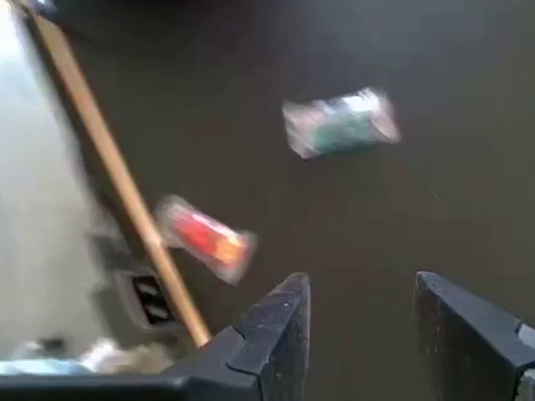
(1) Which piece, left or right, would the greyish-green candy @ <340, 122> land in if the picture were sliced top to bottom at a point between the greyish-green candy @ <340, 122> and the red candy @ <205, 238>?
1: left
2: right
Solution: 2: right
(2) If the greyish-green candy @ <340, 122> were nudged slightly leftward in the image, would it get farther sideways from the red candy @ <205, 238>?
1: yes
2: no
Solution: 2: no
(3) Which of the red candy @ <205, 238> or the greyish-green candy @ <340, 122> has the larger y coordinate if y increases upward in the image?
1: the greyish-green candy
2: the red candy
Solution: 1: the greyish-green candy
(4) In top-left-origin pixel coordinates, would checking whether the y of the red candy @ <205, 238> exceeds the y of the greyish-green candy @ <340, 122> return true?
1: yes
2: no
Solution: 1: yes
